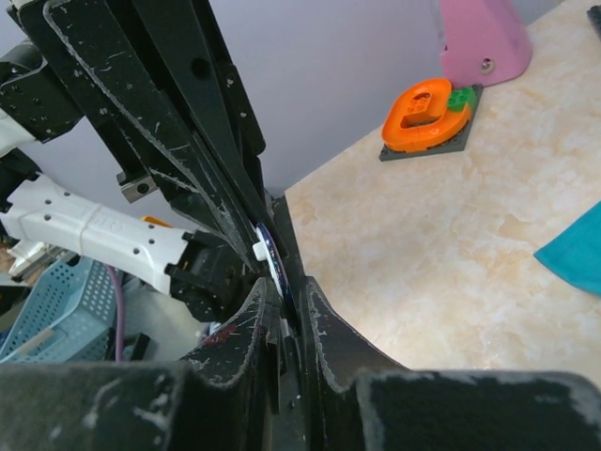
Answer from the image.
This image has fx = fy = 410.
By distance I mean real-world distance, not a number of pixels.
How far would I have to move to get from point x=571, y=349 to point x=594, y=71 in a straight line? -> 36.3 centimeters
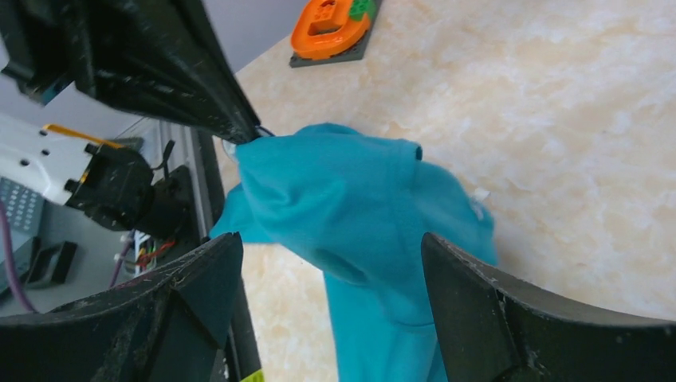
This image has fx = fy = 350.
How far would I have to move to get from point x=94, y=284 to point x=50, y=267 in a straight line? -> 9.7 centimeters
